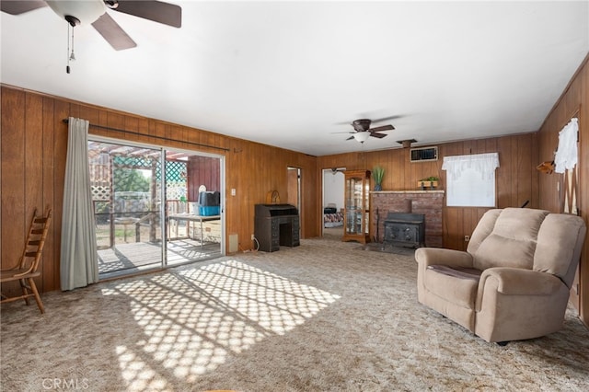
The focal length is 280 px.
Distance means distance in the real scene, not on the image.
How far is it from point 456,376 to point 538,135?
17.8 ft

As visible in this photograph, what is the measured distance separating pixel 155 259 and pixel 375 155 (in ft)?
18.1

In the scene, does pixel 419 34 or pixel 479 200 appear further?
pixel 479 200

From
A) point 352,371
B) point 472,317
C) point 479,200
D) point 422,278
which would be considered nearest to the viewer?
point 352,371

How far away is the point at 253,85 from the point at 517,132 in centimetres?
527

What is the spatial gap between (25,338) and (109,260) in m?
2.37

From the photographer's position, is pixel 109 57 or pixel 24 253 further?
pixel 24 253

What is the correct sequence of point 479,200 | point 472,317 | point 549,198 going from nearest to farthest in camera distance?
1. point 472,317
2. point 549,198
3. point 479,200

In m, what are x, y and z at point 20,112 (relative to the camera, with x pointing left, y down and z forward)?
(3.14, -0.96, 3.17)

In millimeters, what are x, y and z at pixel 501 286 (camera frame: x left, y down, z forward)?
(-1501, 659, 2004)

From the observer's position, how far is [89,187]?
3.54 metres

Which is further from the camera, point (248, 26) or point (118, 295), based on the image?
point (118, 295)

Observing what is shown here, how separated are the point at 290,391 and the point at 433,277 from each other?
167 centimetres

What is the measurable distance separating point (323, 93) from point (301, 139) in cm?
261

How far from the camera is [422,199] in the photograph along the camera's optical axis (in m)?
6.26

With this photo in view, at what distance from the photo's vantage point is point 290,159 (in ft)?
23.7

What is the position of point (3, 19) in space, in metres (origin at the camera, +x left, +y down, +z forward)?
(2.05, -1.24, 1.94)

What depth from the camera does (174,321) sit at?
2.57 m

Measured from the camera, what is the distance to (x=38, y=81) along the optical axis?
296 centimetres

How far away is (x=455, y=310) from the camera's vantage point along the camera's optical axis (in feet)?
7.70

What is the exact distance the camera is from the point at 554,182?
3867 millimetres

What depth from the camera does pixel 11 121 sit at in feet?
10.2

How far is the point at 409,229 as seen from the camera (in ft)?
19.2
